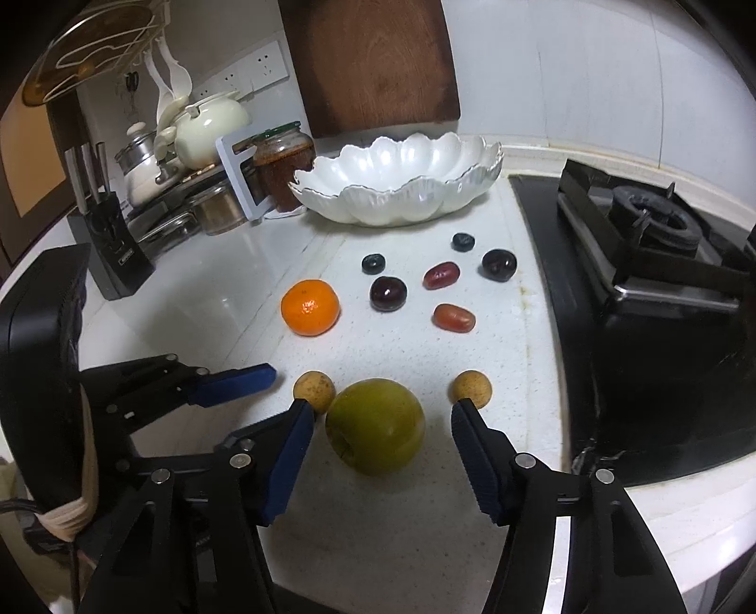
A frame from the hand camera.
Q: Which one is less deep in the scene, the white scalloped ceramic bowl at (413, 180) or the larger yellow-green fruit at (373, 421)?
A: larger yellow-green fruit
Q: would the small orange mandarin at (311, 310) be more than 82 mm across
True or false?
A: false
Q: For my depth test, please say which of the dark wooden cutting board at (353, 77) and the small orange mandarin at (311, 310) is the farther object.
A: dark wooden cutting board
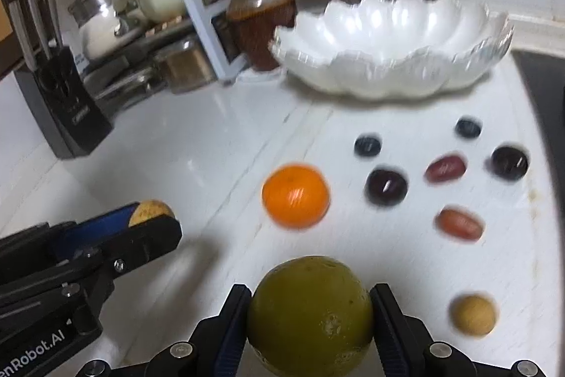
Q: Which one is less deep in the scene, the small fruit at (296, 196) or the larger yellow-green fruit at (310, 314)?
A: larger yellow-green fruit
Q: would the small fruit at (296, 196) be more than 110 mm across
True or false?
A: false
